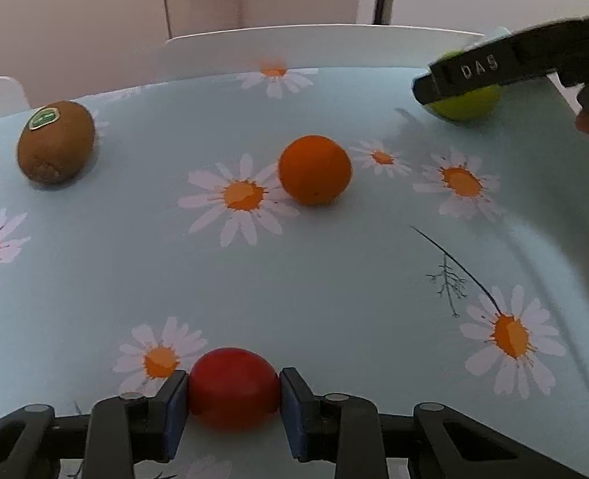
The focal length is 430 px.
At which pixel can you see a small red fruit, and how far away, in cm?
(233, 384), 13.1 cm

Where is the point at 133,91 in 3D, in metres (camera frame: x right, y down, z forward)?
(-0.115, -0.112, 0.291)

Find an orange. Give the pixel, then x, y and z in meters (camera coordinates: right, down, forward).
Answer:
(313,167), at (0.010, -0.035, 0.212)

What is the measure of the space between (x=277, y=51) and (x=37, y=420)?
0.294m

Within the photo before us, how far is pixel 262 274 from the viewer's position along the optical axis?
202 millimetres

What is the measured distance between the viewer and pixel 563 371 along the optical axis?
18.0cm

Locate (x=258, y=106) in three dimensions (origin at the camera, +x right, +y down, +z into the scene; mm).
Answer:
(-23, -91, 286)

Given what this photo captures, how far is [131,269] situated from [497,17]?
1.452 feet

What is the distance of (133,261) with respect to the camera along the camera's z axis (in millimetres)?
202

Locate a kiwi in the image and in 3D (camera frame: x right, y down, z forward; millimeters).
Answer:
(55, 141), at (-131, -58, 211)

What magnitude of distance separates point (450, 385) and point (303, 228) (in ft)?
0.347

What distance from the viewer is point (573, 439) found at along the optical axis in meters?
0.158

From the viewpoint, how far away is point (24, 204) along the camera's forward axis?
22.2 centimetres

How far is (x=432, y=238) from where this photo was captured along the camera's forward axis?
0.225 meters

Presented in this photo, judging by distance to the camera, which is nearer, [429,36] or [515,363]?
[515,363]

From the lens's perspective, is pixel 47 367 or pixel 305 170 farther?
pixel 305 170

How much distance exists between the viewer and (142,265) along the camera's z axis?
201mm

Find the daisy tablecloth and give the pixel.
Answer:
(357, 287)

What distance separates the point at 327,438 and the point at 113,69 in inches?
50.09

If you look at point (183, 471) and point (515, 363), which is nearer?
point (183, 471)

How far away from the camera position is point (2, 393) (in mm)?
151
